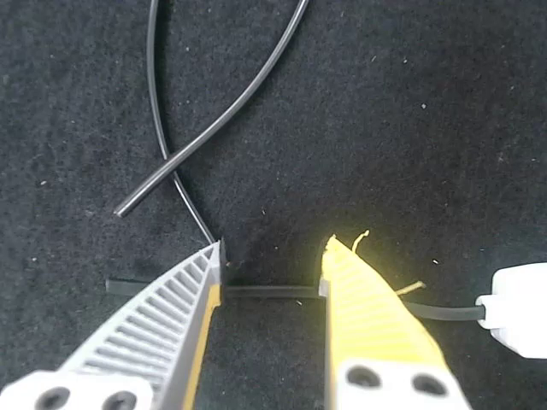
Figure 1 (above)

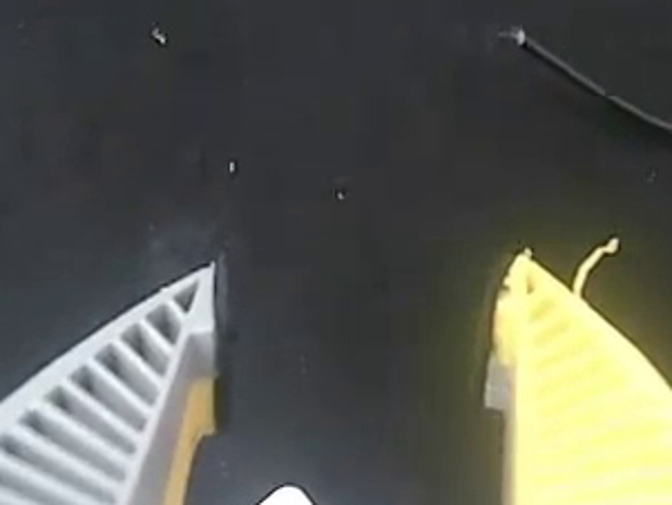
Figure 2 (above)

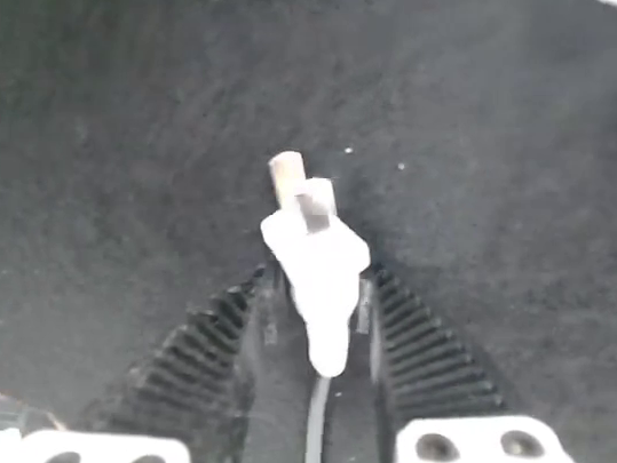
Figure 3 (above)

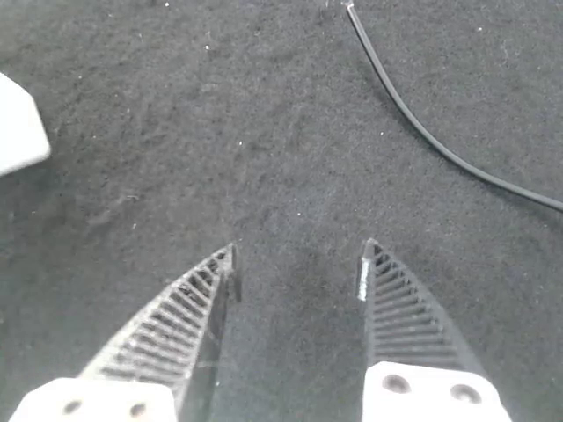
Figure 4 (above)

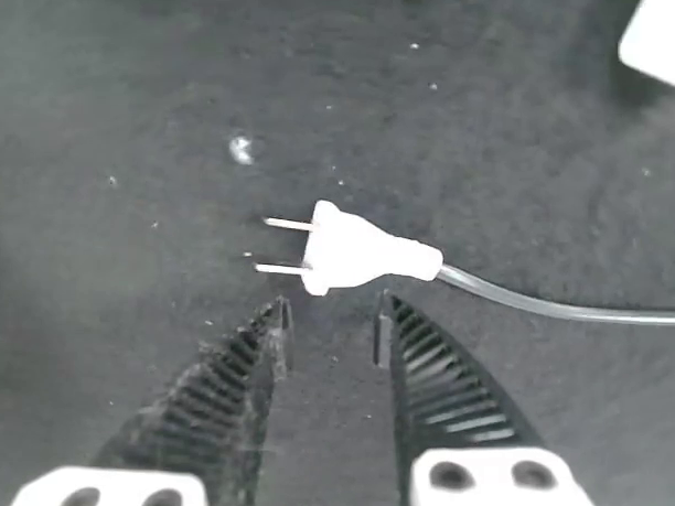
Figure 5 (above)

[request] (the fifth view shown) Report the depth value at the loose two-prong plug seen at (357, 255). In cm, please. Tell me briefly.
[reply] Roughly 13.9 centimetres.
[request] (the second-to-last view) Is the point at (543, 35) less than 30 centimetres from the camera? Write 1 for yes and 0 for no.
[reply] 1
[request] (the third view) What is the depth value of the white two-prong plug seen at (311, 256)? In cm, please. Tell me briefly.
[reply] Depth: 10.8 centimetres.
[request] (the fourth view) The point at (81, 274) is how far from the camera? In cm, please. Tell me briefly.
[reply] About 15.2 centimetres.
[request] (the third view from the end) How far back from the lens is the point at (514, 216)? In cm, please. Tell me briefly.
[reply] Depth: 10.9 centimetres.
